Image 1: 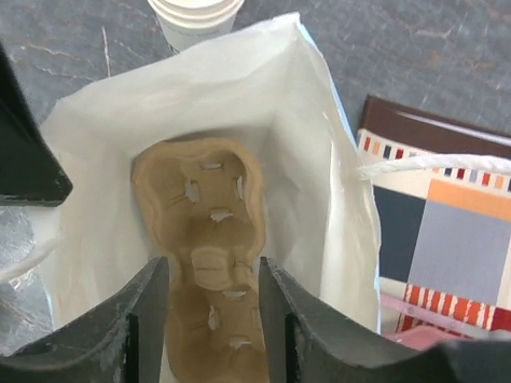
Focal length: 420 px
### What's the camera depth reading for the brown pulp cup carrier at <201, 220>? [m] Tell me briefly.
The depth is 0.366 metres.

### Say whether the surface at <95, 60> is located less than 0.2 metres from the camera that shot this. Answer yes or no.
No.

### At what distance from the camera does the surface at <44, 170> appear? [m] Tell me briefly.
0.172 metres, roughly.

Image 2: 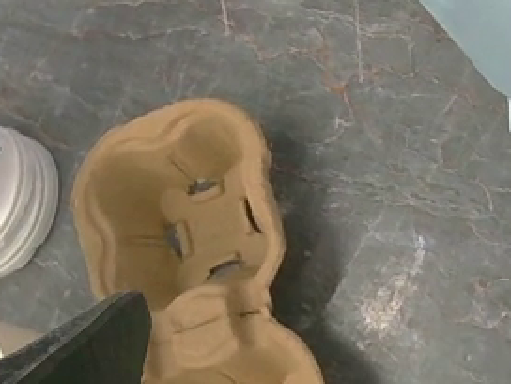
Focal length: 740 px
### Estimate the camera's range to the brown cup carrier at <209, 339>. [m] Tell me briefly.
About 0.327 metres.

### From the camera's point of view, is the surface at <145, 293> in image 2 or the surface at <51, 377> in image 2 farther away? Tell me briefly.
The surface at <145, 293> in image 2, I'd say.

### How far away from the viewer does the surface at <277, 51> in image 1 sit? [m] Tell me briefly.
About 0.207 metres.

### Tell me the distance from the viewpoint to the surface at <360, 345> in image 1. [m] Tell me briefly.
Roughly 0.075 metres.

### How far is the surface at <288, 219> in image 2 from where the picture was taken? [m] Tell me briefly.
0.375 metres or so.

